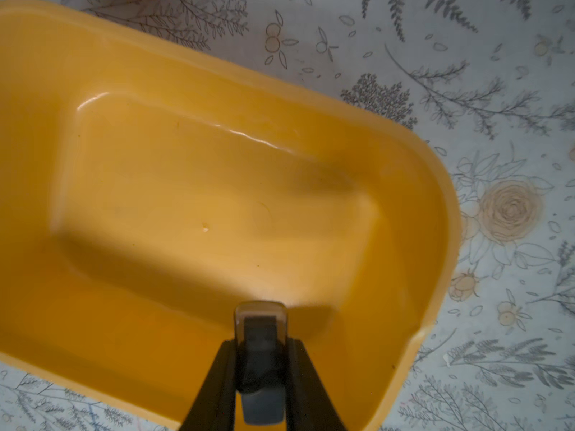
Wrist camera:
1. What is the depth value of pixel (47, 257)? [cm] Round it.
approximately 16cm
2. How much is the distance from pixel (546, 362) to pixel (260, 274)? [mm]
approximately 214mm
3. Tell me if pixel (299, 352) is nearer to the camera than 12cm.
yes
